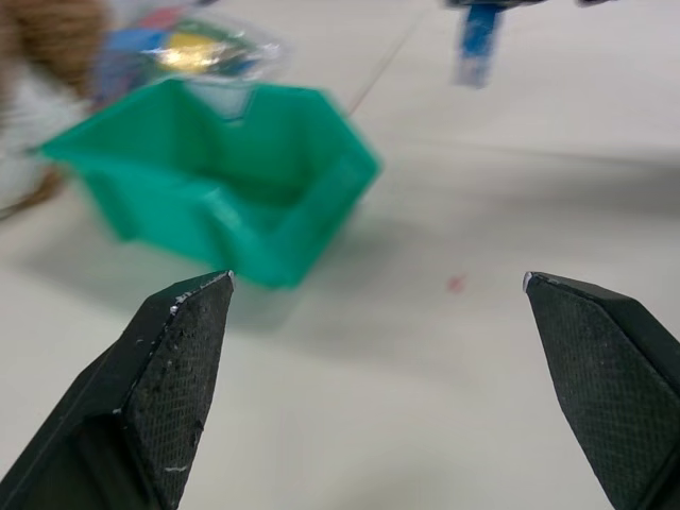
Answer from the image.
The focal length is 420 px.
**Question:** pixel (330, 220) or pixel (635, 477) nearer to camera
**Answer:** pixel (635, 477)

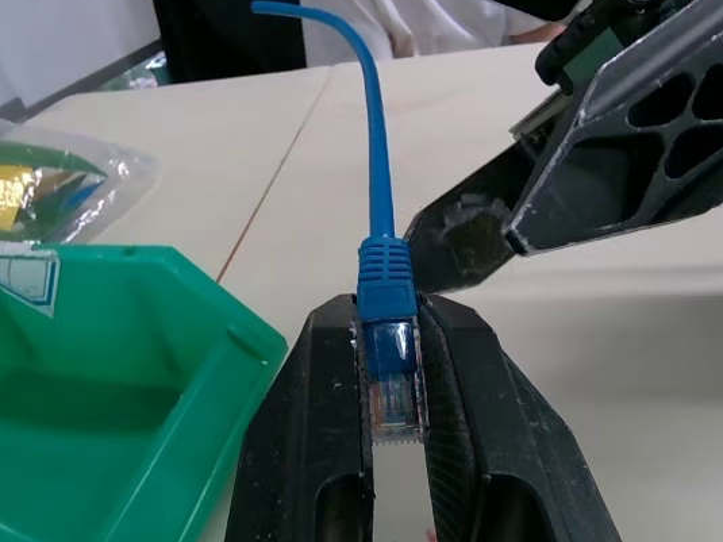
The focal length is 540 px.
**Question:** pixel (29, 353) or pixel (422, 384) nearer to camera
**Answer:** pixel (422, 384)

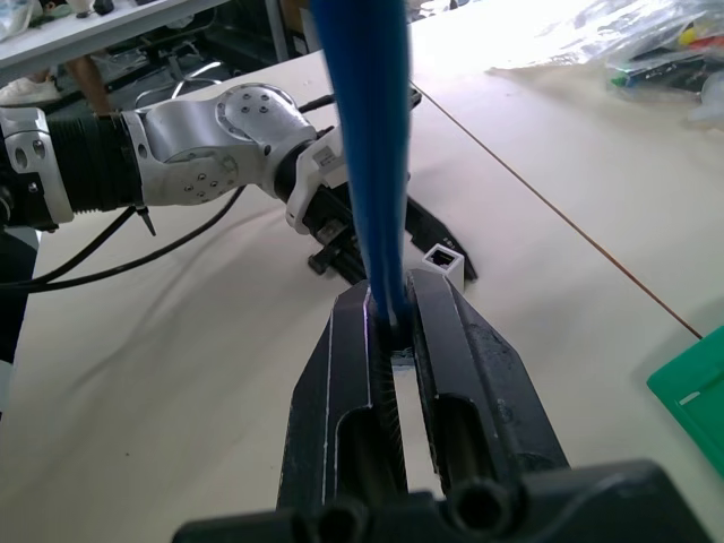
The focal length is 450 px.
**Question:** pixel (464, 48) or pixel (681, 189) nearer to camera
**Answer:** pixel (681, 189)

